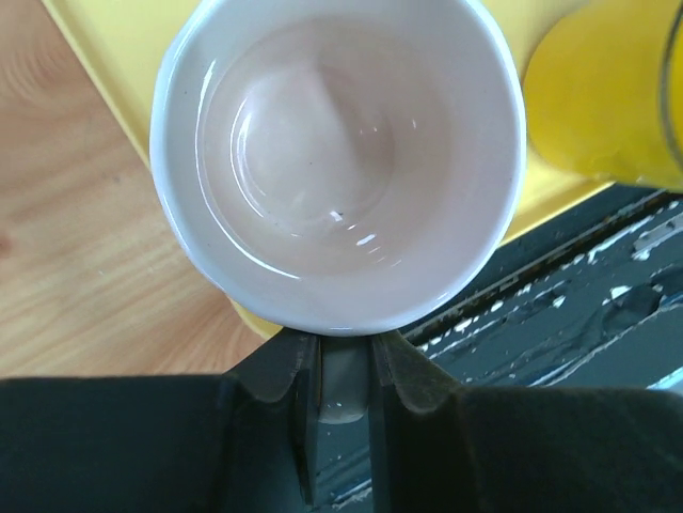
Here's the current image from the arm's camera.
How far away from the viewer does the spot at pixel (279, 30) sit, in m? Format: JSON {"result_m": 0.104}
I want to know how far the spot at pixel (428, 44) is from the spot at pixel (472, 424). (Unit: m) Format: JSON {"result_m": 0.100}
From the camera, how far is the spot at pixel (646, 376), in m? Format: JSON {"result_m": 0.279}
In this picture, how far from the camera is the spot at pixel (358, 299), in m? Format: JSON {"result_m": 0.116}
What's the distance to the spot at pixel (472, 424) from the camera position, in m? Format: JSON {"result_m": 0.035}
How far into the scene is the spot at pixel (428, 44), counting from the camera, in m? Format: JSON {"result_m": 0.106}
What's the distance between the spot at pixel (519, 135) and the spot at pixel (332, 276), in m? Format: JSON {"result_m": 0.064}
